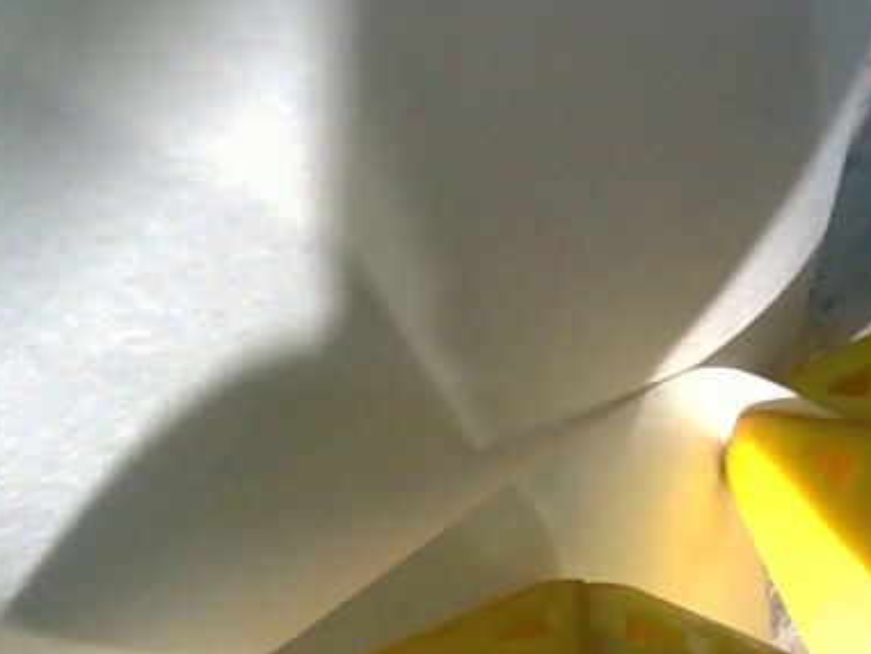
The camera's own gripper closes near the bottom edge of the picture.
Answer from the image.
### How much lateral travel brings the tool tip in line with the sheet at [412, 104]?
Something like 0.5 in to the left.

